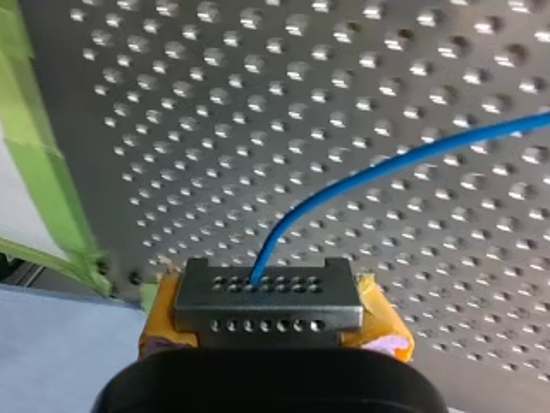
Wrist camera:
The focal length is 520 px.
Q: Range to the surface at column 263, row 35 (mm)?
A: 222 millimeters
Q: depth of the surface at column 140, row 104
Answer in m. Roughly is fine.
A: 0.27 meters
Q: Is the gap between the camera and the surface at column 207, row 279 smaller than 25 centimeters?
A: Yes
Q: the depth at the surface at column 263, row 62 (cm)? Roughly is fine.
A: 23 centimeters
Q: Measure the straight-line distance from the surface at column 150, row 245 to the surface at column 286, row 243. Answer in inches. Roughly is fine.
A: 4 inches
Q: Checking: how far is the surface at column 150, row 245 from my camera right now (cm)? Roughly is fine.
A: 36 centimeters
